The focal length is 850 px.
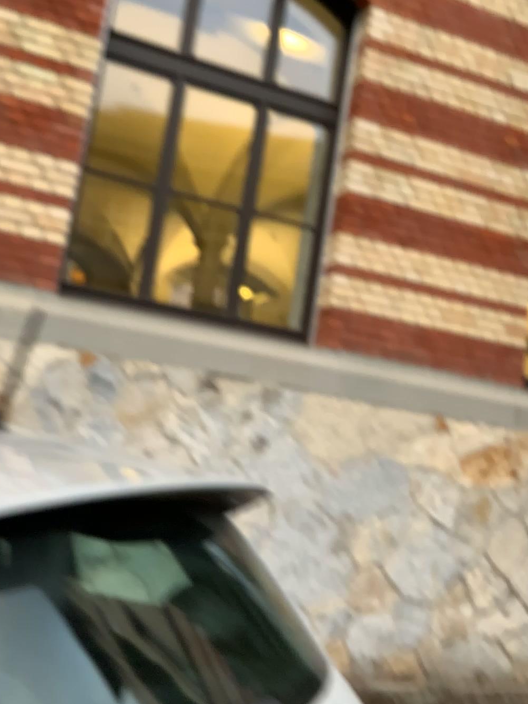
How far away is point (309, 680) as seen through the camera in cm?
152

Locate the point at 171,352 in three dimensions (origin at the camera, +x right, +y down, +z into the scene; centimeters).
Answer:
(-54, 0, 497)

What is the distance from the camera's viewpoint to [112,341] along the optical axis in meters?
4.78

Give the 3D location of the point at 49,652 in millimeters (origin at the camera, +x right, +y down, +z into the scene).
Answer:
(-268, 375, 1081)

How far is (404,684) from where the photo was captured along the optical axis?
4630 mm

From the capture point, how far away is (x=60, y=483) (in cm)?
116

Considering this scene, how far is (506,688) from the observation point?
14.8 ft

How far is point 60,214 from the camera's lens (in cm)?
489

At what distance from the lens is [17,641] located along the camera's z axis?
1053 mm

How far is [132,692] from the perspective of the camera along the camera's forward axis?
3.81 feet

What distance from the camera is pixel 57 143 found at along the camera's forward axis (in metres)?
4.87

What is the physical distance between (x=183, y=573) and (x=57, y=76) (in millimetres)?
4108

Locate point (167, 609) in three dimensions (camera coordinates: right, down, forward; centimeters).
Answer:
(-14, 39, 130)
